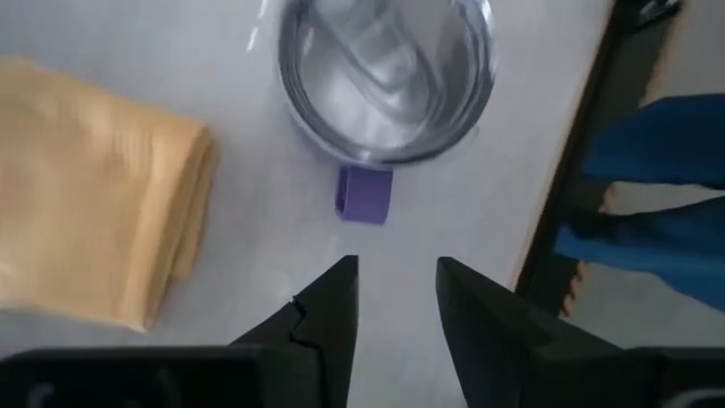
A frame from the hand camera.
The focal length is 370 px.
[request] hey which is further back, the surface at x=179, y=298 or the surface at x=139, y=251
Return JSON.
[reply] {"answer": "surface at x=179, y=298"}
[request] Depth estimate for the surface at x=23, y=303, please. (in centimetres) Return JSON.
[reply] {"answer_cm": 21.7}
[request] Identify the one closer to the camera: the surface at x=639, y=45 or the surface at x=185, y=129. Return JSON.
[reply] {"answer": "surface at x=185, y=129"}
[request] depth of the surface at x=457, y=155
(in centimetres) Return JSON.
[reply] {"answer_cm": 27.6}
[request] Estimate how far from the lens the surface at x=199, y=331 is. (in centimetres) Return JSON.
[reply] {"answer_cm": 26.3}
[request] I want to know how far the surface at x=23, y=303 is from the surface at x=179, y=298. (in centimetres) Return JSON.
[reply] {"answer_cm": 8.4}
